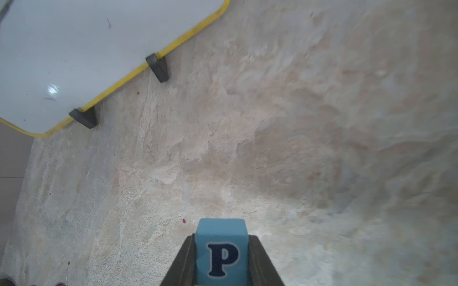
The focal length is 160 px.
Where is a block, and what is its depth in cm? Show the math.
Position in the image: (221, 234)
Edge pixels: (196, 252), (247, 252)
Apparent size = 247 - 196 = 51 px
Real size ≈ 2.5 cm
Depth = focal length * real size / apparent size = 160 * 2.5 / 51 = 7.8 cm
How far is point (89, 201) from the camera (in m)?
0.244
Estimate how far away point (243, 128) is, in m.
0.181
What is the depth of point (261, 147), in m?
0.172
